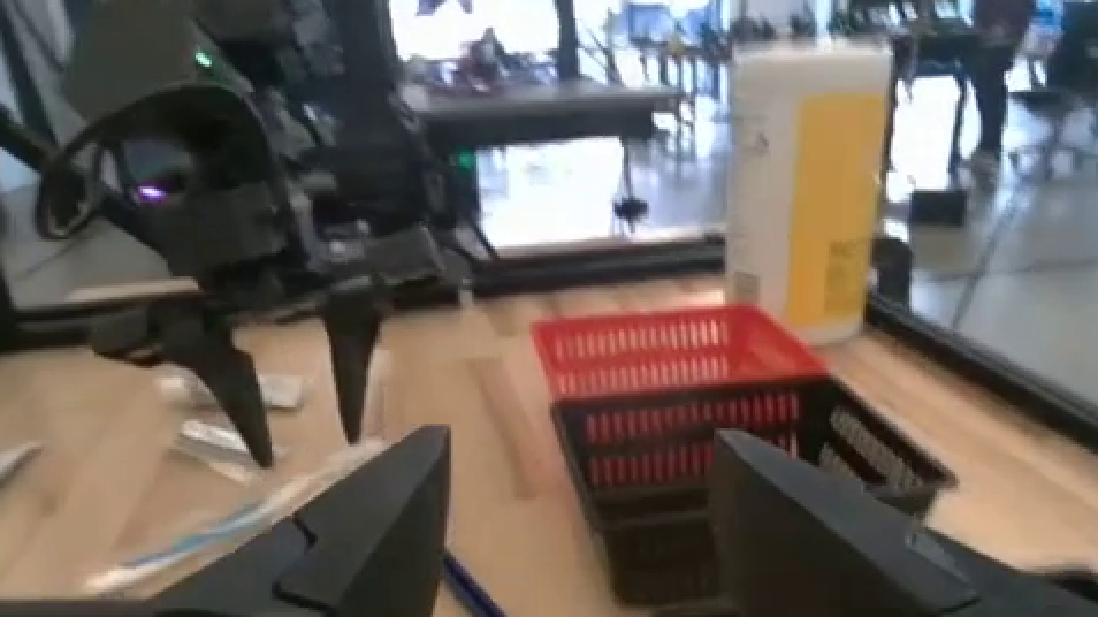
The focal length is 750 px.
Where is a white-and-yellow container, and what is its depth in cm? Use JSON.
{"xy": [809, 84], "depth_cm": 49.8}
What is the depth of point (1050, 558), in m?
0.34
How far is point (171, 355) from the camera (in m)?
0.38
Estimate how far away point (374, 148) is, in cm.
63.2
